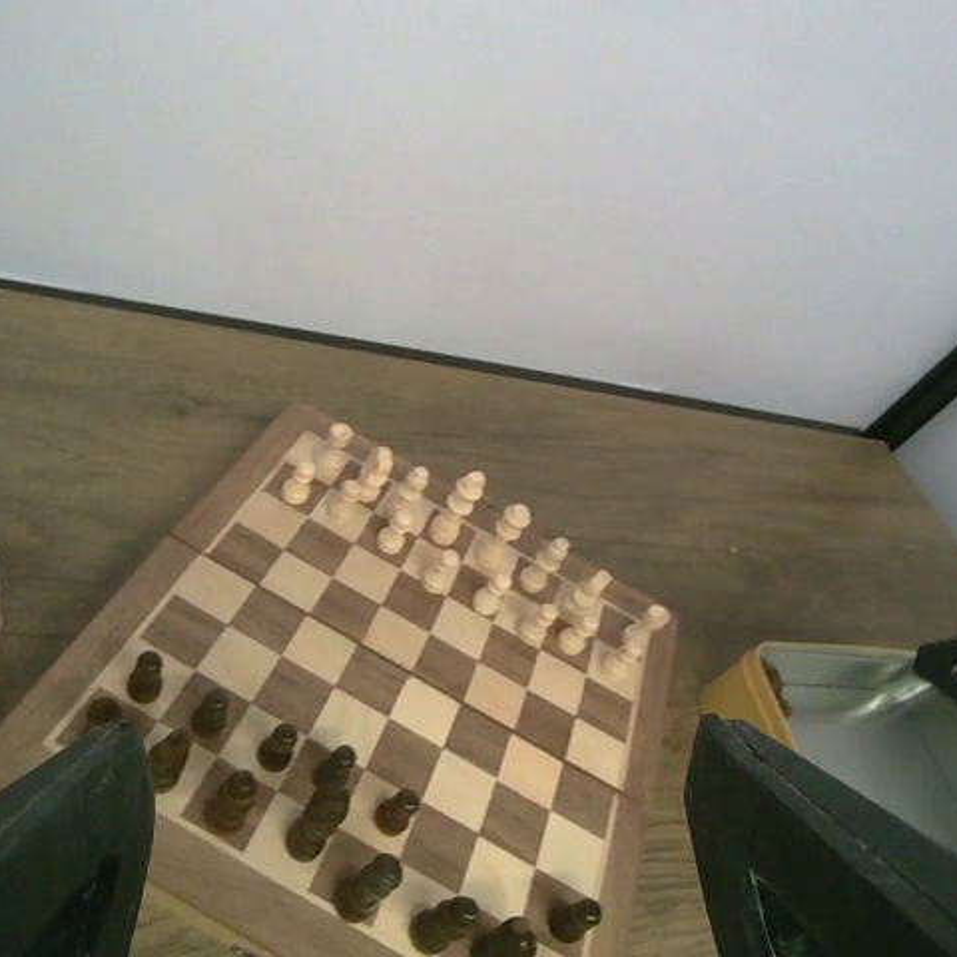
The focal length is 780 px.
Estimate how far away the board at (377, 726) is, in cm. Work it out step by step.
Real size ≈ 28.5 cm
Edge pixels: (132, 579), (633, 881)
Apparent size = √((633 − 132)² + (881 − 579)²) = 585 px
Depth = focal length × real size / apparent size = 780 × 28.5 / 585 = 38.0 cm
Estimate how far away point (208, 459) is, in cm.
48.8
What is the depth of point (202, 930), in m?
0.318
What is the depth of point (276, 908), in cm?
31.3
